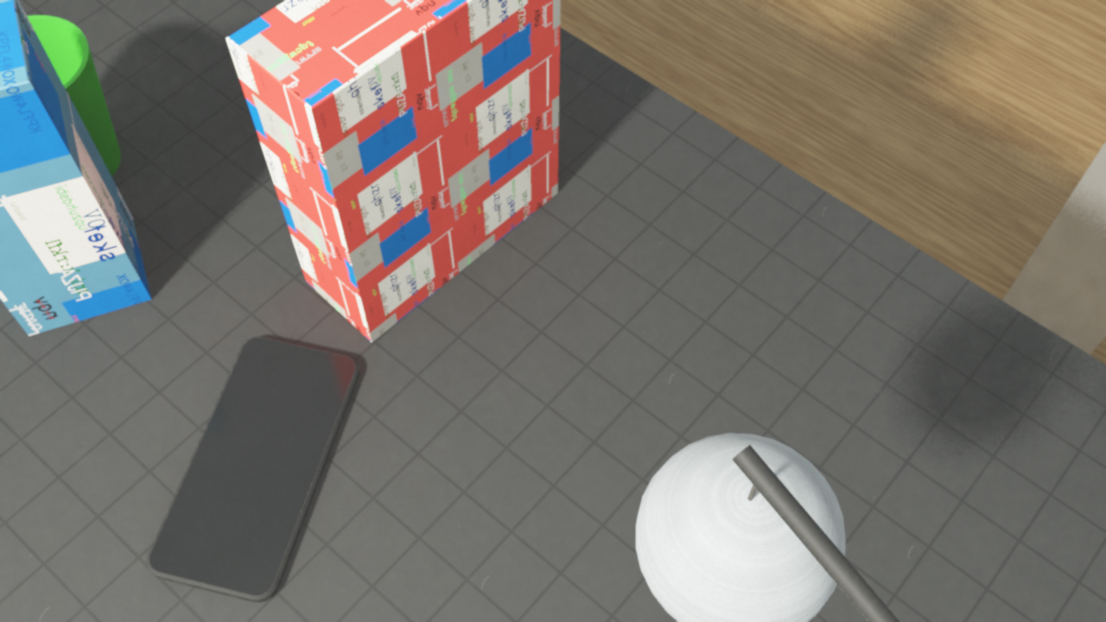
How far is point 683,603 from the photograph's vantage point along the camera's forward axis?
0.341m

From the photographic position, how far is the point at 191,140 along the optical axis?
2.516 ft

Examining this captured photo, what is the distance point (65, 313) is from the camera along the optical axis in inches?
26.71

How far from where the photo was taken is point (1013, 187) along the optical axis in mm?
1826

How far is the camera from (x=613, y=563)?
611 millimetres

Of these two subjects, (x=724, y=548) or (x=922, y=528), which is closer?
(x=724, y=548)

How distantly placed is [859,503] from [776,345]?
0.355 feet

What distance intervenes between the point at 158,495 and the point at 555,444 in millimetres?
226

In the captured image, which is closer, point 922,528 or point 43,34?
point 922,528

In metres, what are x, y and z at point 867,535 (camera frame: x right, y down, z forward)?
(0.174, 0.124, 0.620)

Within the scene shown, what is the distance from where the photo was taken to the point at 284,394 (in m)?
0.655

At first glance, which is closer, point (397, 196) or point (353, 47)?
point (353, 47)

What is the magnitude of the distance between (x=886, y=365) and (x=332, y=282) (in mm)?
337

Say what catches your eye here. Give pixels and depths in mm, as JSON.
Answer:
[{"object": "ball", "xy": [734, 536], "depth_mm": 330}]

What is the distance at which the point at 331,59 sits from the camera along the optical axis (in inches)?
20.49

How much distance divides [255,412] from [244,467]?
35 mm

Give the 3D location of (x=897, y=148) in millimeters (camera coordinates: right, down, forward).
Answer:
(575, -272, 1868)

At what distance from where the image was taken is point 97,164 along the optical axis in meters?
0.656
